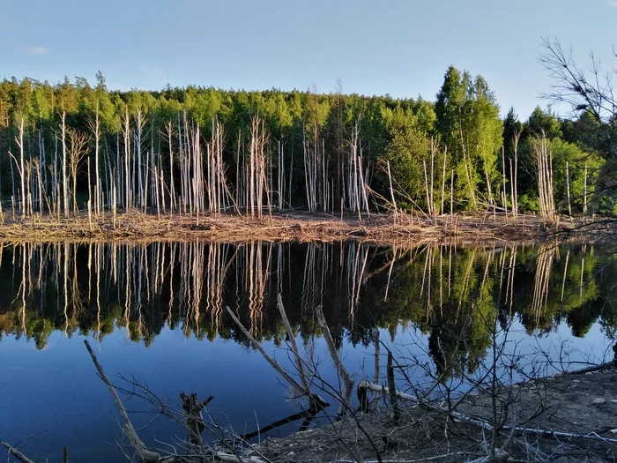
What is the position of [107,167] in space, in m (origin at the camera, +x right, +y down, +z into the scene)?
(-17.33, -5.54, 44.09)

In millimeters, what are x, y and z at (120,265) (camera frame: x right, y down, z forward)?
(-6807, 1212, 18531)

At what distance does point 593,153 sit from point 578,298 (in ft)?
33.0

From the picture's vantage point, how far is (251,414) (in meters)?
6.78

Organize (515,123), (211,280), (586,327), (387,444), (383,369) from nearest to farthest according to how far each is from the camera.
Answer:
(387,444) → (383,369) → (586,327) → (211,280) → (515,123)

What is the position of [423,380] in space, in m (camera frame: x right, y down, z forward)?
(1.78, 2.30, 7.91)

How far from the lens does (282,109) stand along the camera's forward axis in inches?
1730

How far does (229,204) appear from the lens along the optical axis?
40.7m

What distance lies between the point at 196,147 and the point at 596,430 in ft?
92.6

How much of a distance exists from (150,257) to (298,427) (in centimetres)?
1561

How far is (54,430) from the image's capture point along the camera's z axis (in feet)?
20.3

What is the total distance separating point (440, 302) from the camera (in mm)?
13195

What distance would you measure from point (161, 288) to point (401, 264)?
9.23 m

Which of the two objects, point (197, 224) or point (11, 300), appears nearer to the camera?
point (11, 300)

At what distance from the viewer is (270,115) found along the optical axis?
43188mm

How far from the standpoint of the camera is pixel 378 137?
40.0 metres

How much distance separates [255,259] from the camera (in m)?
20.4

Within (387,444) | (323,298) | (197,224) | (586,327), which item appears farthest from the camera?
(197,224)

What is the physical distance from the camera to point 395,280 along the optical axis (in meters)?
16.4

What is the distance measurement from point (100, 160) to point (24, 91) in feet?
68.4

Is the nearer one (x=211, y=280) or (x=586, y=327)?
(x=586, y=327)

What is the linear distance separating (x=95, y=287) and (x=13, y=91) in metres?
55.0

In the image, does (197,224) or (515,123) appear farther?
(515,123)
